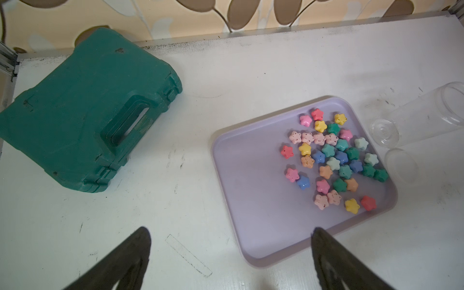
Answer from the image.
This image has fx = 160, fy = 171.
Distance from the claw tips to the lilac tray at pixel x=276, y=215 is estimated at twenty-two centimetres.
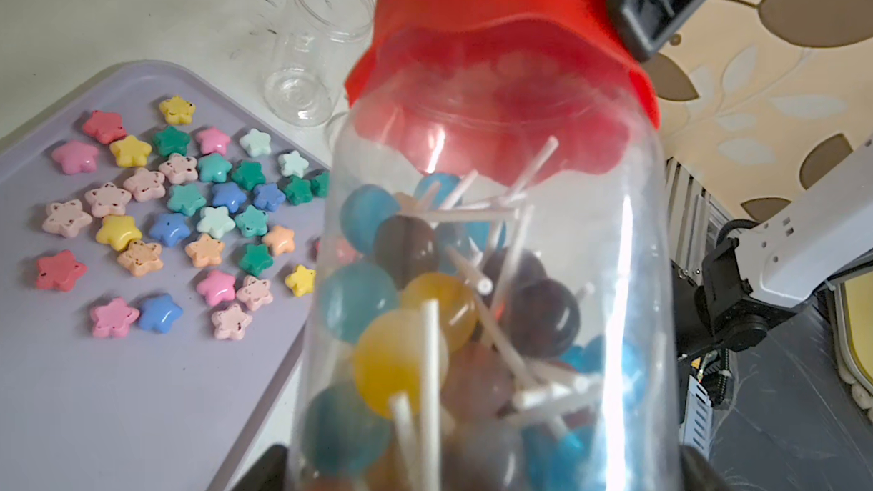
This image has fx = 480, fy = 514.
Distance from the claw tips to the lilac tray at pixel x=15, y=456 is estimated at thirty centimetres.
